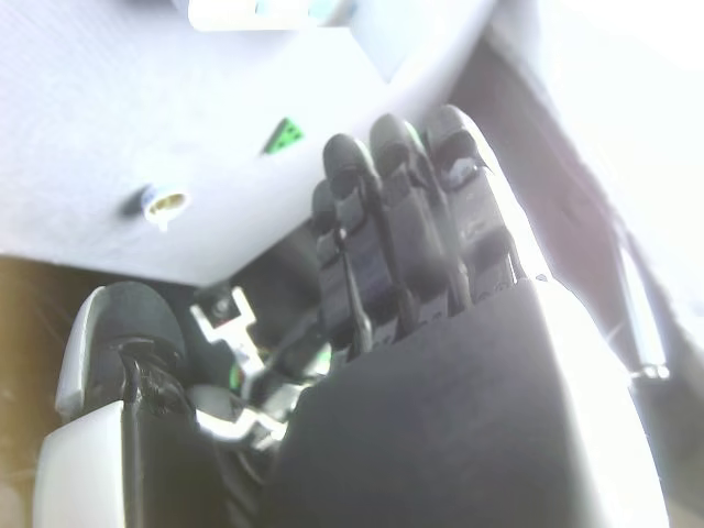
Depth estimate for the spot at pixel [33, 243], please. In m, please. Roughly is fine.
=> 0.29
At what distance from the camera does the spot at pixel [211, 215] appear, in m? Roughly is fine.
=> 0.47
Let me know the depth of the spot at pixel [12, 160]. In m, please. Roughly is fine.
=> 0.22
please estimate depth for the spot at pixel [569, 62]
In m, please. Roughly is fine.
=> 0.54
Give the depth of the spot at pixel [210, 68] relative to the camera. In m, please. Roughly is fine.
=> 0.27
